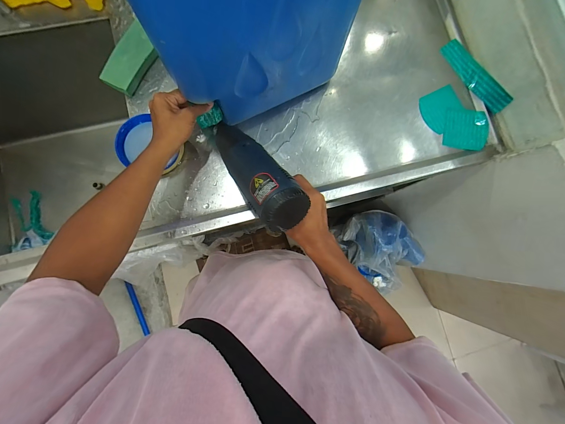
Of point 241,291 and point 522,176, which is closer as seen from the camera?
point 241,291

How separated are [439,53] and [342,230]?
643mm

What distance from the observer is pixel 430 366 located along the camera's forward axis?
11.26 inches

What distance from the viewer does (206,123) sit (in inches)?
18.61

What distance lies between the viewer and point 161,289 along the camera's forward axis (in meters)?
1.303

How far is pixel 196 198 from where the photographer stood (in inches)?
19.89

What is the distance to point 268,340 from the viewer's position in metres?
0.231

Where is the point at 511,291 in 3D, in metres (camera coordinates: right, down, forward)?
(0.805, 0.280, 0.856)

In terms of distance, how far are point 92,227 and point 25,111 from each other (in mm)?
900

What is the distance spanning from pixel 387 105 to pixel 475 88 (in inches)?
8.24

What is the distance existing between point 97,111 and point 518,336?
1.785 metres

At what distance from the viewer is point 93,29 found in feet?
2.500

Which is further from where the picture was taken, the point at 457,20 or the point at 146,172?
the point at 457,20

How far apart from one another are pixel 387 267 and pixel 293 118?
0.700 m

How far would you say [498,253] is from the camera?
60.7 cm

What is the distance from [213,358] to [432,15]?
0.825 m

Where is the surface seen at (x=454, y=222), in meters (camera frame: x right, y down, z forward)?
(0.506, 0.032, 0.715)

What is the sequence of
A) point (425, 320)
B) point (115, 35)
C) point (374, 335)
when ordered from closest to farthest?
point (374, 335) → point (115, 35) → point (425, 320)

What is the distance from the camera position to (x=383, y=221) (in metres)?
0.918

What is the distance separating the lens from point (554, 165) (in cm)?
45.2

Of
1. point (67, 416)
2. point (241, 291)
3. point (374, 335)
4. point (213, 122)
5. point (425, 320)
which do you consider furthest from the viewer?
point (425, 320)

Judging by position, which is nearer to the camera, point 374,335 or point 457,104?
point 374,335

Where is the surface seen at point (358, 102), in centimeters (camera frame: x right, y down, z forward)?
(17.5, -25.2, 55.9)
